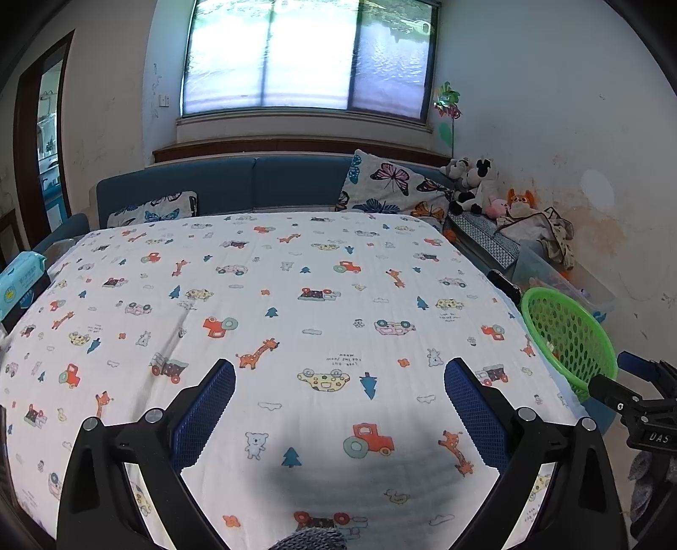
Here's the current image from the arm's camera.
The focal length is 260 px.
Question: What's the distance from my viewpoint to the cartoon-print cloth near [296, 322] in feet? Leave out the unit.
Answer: 1.0

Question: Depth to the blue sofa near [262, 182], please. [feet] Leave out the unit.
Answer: 4.0

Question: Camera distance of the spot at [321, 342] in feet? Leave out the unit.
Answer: 1.0

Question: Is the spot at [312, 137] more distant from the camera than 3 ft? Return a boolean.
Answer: True

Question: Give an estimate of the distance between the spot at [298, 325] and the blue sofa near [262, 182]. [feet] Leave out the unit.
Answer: 3.7

